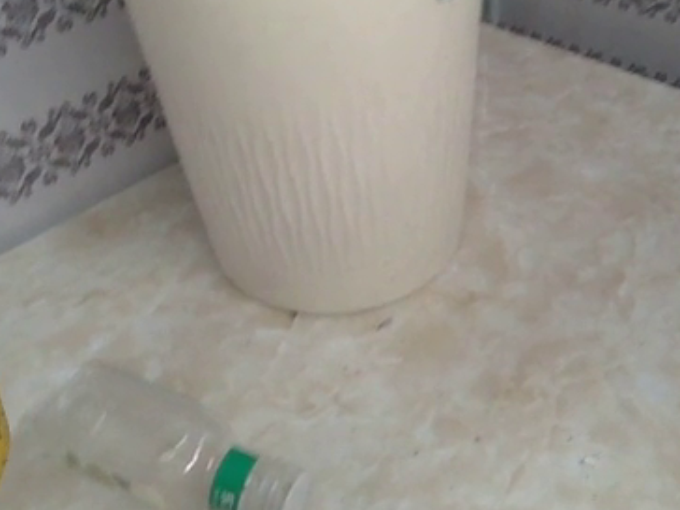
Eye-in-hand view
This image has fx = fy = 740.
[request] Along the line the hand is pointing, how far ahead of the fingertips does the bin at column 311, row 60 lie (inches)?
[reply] 13.2 inches
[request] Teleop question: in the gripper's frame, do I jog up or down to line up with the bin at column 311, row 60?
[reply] Down
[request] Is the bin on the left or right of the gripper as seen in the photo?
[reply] Left
